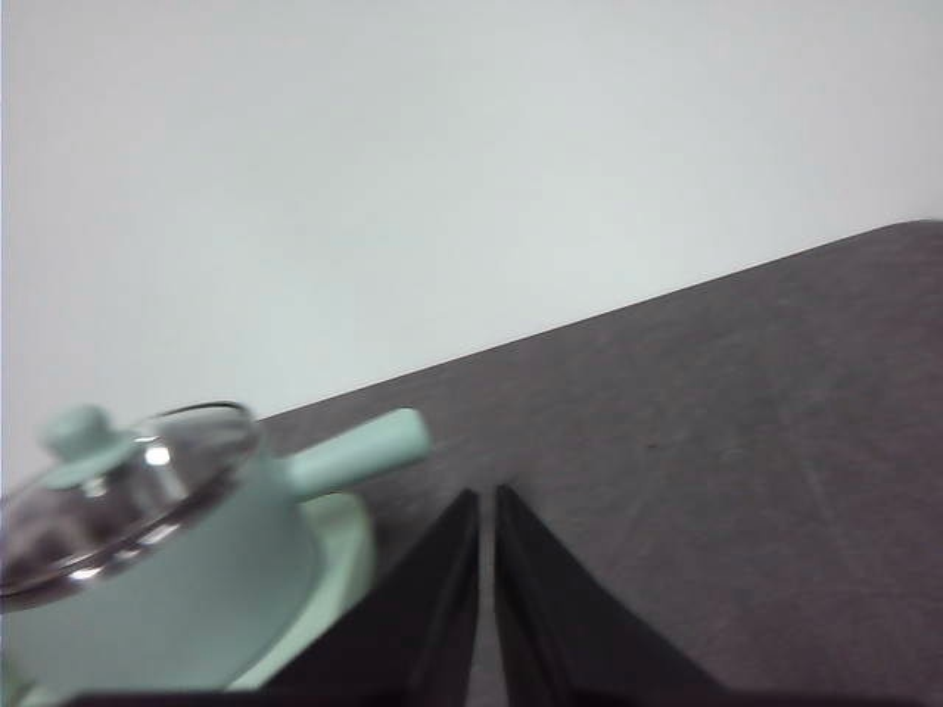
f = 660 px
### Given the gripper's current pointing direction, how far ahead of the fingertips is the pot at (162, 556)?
5.4 in

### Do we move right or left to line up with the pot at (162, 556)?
left

